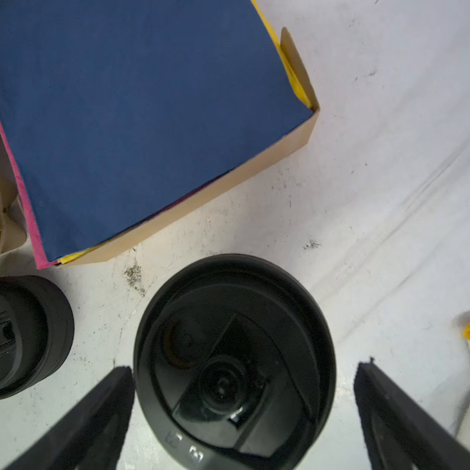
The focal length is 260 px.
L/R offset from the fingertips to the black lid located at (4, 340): Left 185mm.
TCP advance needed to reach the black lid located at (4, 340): 83mm.
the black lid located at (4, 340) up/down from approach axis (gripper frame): Down 75mm.
